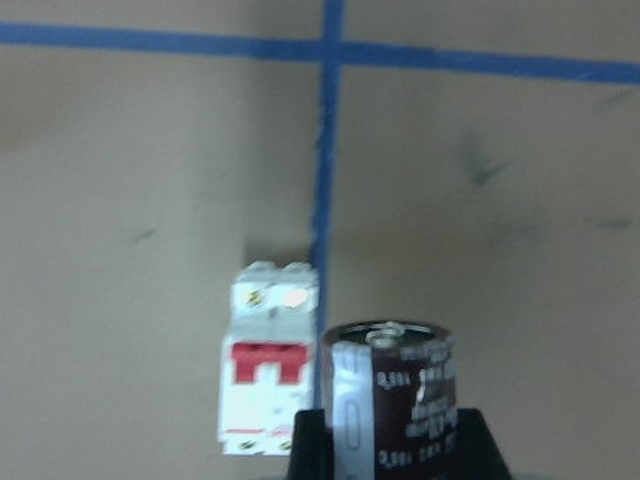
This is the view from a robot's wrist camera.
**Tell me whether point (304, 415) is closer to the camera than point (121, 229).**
yep

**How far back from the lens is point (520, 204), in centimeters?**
31.1

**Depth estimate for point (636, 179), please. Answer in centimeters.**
31.1

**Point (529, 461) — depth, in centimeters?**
33.3

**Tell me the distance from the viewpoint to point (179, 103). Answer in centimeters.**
29.7

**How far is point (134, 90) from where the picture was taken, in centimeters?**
29.5

